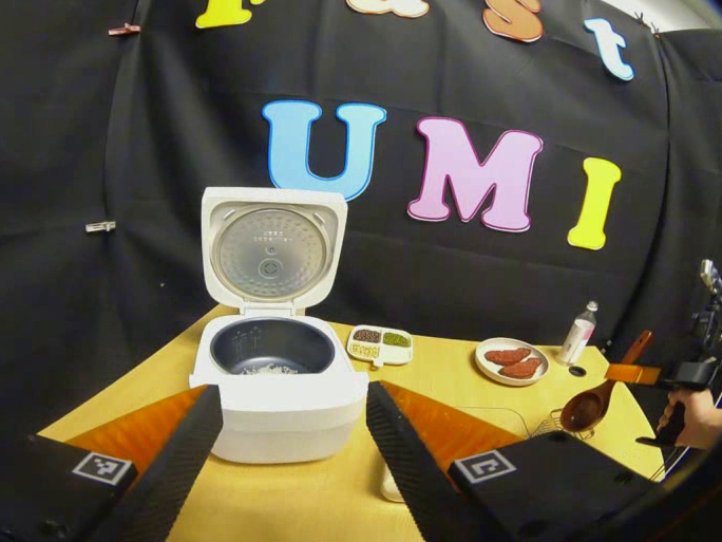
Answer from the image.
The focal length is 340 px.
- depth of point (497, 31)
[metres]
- Around 0.669 metres.
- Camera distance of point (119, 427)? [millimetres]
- Around 86 millimetres.
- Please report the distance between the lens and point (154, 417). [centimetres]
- Around 10.0 centimetres.
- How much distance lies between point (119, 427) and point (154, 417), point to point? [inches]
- Around 0.6 inches.
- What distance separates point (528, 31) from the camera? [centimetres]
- Around 65.7 centimetres.
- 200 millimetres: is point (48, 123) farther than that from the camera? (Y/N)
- Y.
